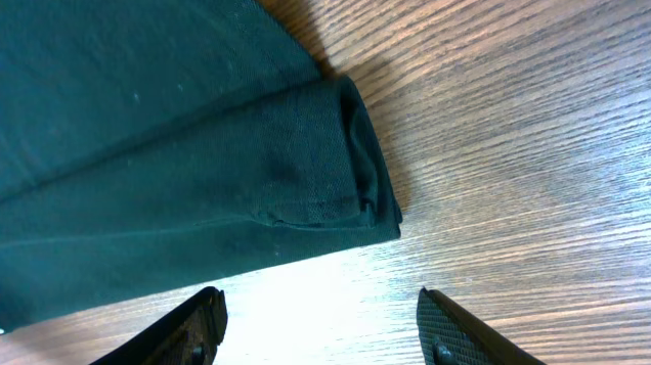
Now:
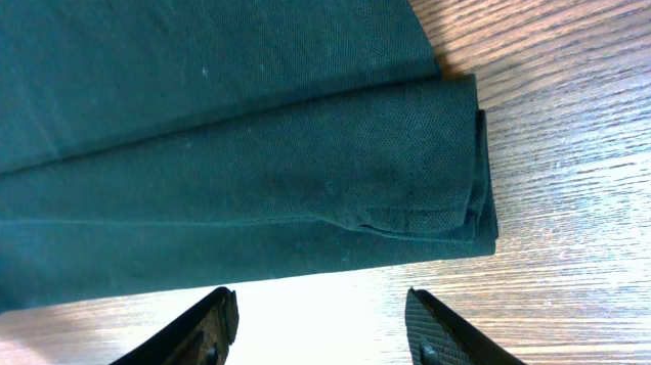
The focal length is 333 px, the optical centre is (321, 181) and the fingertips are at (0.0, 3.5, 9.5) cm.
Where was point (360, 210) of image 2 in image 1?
[271, 207]
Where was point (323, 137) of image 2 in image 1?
[231, 145]
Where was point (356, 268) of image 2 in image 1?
[289, 261]
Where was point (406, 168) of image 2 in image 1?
[299, 165]
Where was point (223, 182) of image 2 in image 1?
[162, 193]
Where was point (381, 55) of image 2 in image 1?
[271, 67]
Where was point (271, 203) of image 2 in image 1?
[202, 208]
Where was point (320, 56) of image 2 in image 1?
[224, 73]
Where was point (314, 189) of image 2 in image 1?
[232, 192]
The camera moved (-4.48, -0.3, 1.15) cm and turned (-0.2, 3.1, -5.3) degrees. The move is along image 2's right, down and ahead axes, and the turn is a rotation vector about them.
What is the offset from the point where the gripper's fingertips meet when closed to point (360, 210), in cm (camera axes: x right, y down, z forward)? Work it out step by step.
Same point in image 1: (271, 207)
Lens distortion: small
Corrected for the turn = (271, 207) rotated by (0.2, -3.1, 5.3) degrees = (250, 200)
Shift in x = 250 - 360 = -110 px
Pixels from centre = 250 - 321 = -71 px
Depth = (focal length * move right - pixels from centre * move ahead) / shift = (333 * (-4.48) - (-71) * 1.15) / (-110) = (-1491.84 - (-81.65)) / (-110) = -1410.19 / (-110) = 12.8 cm
Right of the camera = (x - centre x) * depth / focal length = (360 - 321) * 12.8 / 333 = 1.5 cm
Down from the camera = (y - centre y) * depth / focal length = (210 - 181) * 12.8 / 333 = 1.1 cm
Offset = (right, down, depth) - fingertips = (1.5, 1.1, 12.8) - (0.0, 3.5, 9.5) = (1.5, -2.4, 3.3) cm
Between the fingers? no
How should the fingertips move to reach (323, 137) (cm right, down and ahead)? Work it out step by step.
Same point in image 1: (231, 145)
Lens distortion: small
Corrected for the turn = (231, 145) rotated by (0.2, -3.1, 5.3) degrees = (215, 134)
Shift in x = 215 - 323 = -108 px
Pixels from centre = 215 - 321 = -106 px
Depth = (focal length * move right - pixels from centre * move ahead) / shift = (333 * (-4.48) - (-106) * 1.15) / (-108) = (-1491.84 - (-121.9)) / (-108) = -1369.94 / (-108) = 12.7 cm
Right of the camera = (x - centre x) * depth / focal length = (323 - 321) * 12.7 / 333 = 0.1 cm
Down from the camera = (y - centre y) * depth / focal length = (137 - 181) * 12.7 / 333 = -1.7 cm
Offset = (right, down, depth) - fingertips = (0.1, -1.7, 12.7) - (0.0, 3.5, 9.5) = (0.1, -5.2, 3.2) cm
Between the fingers? no
